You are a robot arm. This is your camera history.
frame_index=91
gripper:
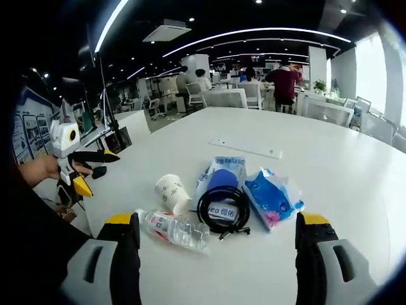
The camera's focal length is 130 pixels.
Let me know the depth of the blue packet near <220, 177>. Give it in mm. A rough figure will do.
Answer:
391
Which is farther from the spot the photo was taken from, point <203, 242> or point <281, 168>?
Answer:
point <281, 168>
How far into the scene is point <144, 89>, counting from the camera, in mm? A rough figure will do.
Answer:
4732
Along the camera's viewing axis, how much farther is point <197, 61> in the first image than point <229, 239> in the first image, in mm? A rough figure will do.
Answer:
3897
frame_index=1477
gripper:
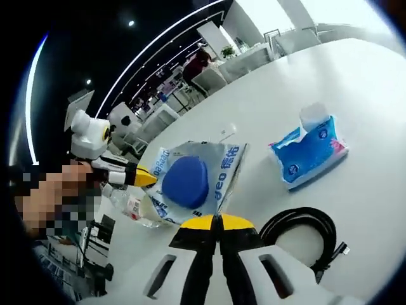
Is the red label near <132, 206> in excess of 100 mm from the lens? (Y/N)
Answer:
Y
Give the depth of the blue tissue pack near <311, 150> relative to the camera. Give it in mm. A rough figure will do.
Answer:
175
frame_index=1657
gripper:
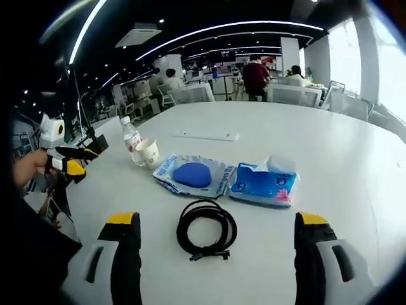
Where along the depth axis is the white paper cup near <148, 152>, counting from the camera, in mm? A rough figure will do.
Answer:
382
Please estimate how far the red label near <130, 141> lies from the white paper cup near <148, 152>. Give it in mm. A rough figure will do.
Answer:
89
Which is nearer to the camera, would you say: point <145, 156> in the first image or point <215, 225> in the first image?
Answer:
point <215, 225> in the first image
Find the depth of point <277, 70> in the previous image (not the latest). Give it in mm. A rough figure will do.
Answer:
565
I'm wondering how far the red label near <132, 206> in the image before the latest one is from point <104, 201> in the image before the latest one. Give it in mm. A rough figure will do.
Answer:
1963
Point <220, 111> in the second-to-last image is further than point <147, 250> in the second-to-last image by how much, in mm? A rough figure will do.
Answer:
306
